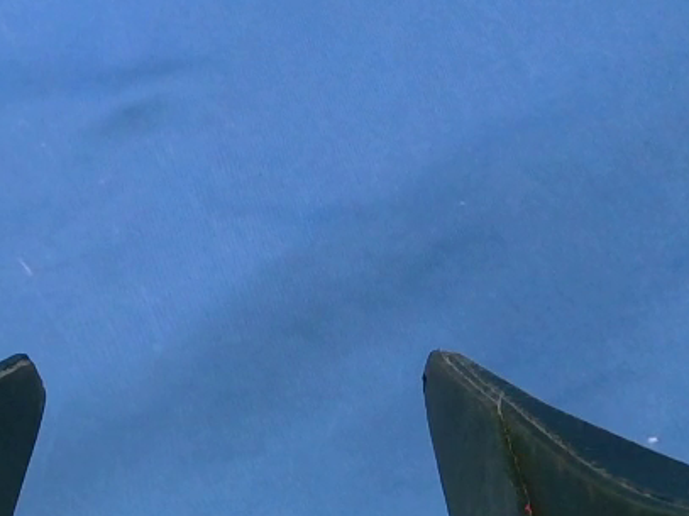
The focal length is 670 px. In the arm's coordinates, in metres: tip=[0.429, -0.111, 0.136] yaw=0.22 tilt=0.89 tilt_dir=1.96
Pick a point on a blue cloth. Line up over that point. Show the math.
Blue cloth: at (217, 142)
Where the gripper would land: (301, 332)
Offset right in the image: about -0.034 m
Offset up in the image: about 0.074 m
Image right, in the arm's axes = (cos(yaw), sin(yaw)) = (cos(0.22), sin(0.22)) = (0.976, 0.218)
Image up, in the arm's axes = (-sin(yaw), cos(yaw)) = (-0.218, 0.976)
Move = offset right * image right + offset up * image up = -0.034 * (0.976, 0.218) + 0.074 * (-0.218, 0.976) = (-0.049, 0.065) m
Target = tip + move = (0.429, -0.111) + (-0.049, 0.065) = (0.380, -0.046) m
Distance to move = sqrt((-0.049)^2 + 0.065^2) = 0.081 m
Lined up before the move (within 0.02 m)? 0.081 >= 0.02, so no
